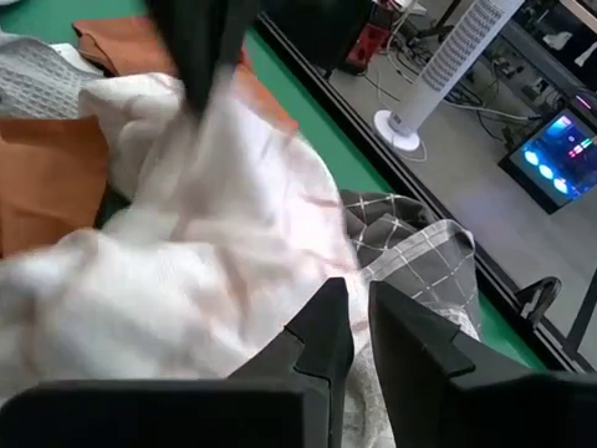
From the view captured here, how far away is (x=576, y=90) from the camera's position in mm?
2189

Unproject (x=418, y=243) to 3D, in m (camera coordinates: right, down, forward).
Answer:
(0.114, 0.018, 0.375)

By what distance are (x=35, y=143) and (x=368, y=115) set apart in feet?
6.51

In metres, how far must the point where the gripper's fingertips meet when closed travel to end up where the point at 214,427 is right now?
0.08

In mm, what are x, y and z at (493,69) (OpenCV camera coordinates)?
(1434, -1141, 2860)

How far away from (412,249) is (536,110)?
3117mm

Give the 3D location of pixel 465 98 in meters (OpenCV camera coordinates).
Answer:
(1.166, -0.871, 2.723)

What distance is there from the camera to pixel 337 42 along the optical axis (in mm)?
2002

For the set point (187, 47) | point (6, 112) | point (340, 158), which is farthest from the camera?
point (340, 158)

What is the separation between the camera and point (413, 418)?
74mm

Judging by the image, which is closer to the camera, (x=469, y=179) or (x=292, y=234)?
(x=292, y=234)

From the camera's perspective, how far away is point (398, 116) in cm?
209.8

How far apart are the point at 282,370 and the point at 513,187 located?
2.69 metres

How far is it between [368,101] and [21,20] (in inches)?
78.42

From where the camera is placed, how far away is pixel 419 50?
290.4 cm

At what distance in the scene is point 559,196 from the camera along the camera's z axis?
7.638ft

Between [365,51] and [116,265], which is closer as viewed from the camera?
[116,265]

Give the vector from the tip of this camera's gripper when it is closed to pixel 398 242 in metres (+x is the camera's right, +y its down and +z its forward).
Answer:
(0.083, 0.000, 0.290)

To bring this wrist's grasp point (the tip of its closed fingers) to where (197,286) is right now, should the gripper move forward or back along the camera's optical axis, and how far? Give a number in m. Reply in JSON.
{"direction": "forward", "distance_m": 0.100}

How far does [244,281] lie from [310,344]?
15.6 centimetres

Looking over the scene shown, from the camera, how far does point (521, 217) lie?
87.94 inches

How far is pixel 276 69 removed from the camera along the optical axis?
1.800 ft

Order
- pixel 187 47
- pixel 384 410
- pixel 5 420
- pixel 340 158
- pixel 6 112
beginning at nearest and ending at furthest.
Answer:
pixel 5 420 → pixel 187 47 → pixel 384 410 → pixel 6 112 → pixel 340 158

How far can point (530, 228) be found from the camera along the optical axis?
7.224 feet

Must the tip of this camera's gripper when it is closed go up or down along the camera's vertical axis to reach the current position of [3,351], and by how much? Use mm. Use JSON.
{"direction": "down", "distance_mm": 38}

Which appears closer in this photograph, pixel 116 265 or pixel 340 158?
pixel 116 265

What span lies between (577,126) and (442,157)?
755 millimetres
